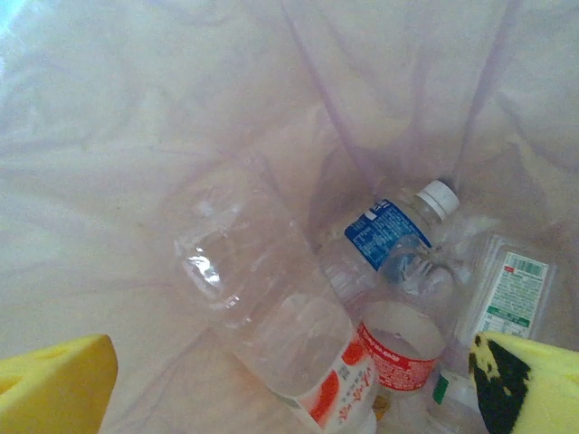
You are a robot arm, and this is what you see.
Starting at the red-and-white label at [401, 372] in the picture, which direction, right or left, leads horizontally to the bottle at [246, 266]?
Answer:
left
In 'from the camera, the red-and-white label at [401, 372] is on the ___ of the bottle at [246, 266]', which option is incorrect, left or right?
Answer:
left
